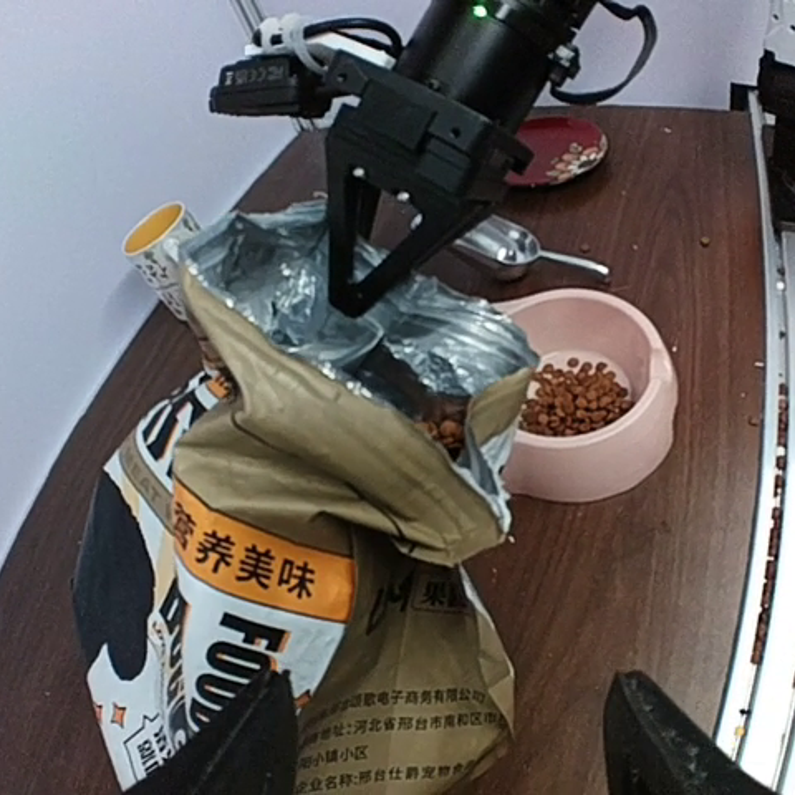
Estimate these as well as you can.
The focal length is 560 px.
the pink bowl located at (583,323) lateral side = right
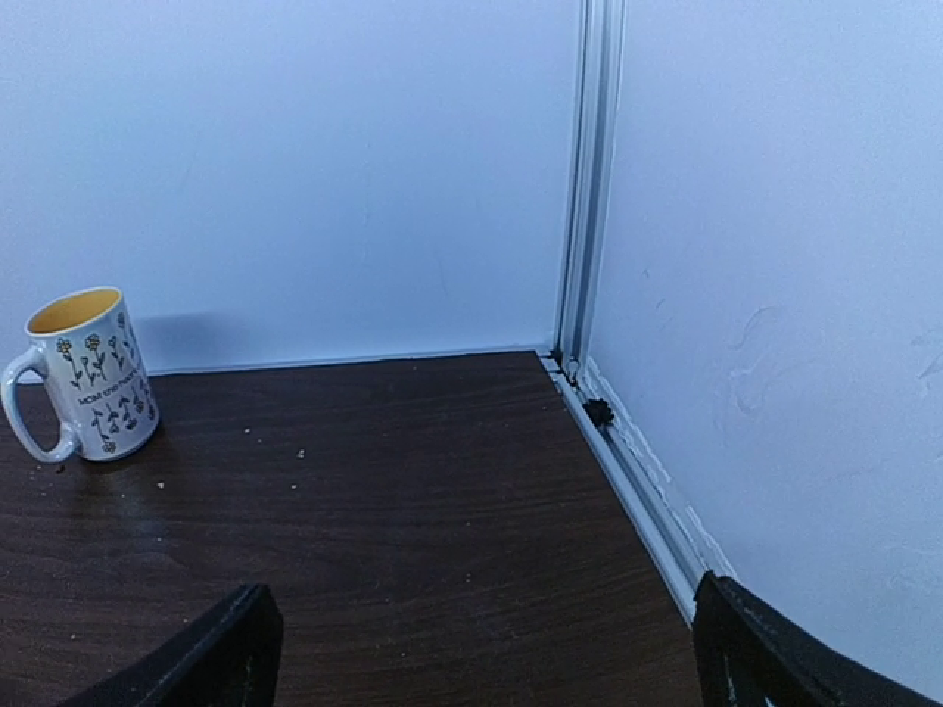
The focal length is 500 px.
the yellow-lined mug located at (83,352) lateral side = left
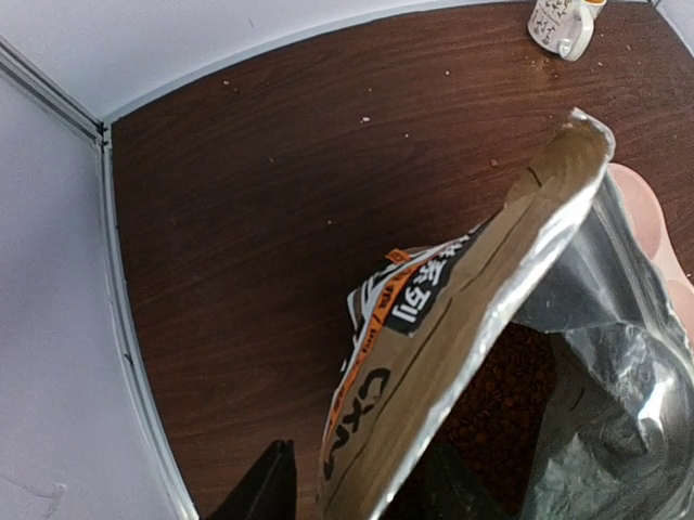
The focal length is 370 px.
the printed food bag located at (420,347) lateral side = right
